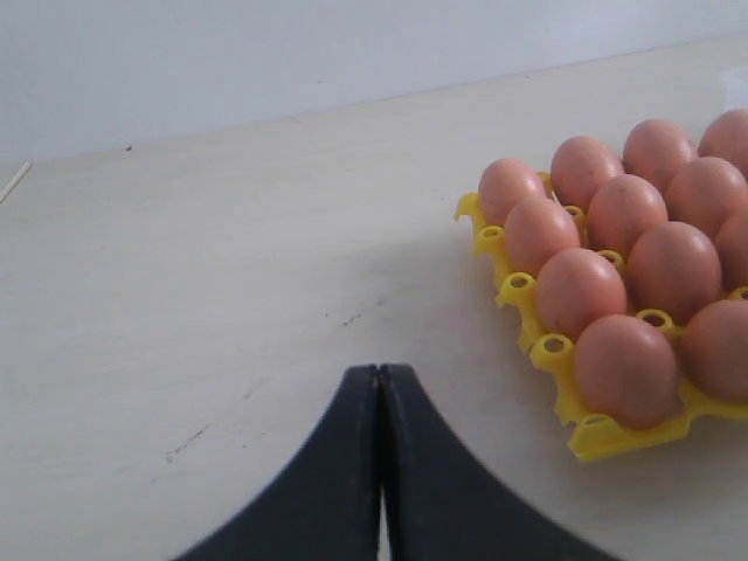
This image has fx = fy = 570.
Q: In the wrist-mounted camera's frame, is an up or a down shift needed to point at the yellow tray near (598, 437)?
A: down
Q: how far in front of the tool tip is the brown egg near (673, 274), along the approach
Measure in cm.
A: 14.5 cm
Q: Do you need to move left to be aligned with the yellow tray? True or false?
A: false
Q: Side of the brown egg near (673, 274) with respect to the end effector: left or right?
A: right
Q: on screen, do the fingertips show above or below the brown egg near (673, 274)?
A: below
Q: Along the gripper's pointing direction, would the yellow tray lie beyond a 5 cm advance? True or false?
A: true
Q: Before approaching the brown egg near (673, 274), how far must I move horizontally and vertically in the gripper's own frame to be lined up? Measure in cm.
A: right 13.7 cm, down 3.0 cm
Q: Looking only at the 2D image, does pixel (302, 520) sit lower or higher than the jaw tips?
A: lower
